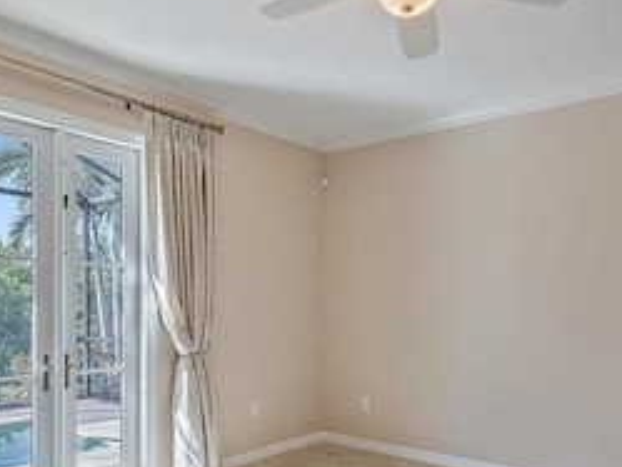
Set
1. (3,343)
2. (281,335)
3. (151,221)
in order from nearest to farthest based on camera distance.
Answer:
(3,343) < (151,221) < (281,335)

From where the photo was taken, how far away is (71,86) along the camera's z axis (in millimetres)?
3625

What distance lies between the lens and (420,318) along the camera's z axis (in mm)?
4543

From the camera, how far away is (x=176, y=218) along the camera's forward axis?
3999 mm

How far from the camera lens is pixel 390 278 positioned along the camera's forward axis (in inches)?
187

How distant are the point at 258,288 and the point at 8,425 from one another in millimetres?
2015

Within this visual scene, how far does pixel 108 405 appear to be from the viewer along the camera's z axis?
3720 millimetres

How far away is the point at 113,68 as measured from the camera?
379cm

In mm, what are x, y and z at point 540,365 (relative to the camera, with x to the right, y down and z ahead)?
(1631, 952, 3883)

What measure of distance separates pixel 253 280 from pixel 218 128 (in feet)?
3.84

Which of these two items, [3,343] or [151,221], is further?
[151,221]

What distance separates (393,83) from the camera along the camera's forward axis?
391 cm

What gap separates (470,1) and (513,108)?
149 cm

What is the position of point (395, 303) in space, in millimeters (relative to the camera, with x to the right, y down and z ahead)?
(722, 611, 4696)

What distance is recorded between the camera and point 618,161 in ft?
12.1

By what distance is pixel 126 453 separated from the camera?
3764 mm

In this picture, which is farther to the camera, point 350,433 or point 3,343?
point 350,433

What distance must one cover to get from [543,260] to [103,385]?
10.0 ft

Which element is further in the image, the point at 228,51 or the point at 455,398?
the point at 455,398

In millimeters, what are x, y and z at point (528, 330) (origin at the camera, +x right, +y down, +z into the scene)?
(1566, 719, 3975)

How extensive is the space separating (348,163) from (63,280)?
8.43 ft

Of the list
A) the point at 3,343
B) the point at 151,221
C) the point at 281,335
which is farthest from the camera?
the point at 281,335

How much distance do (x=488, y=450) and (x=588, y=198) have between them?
76.2 inches
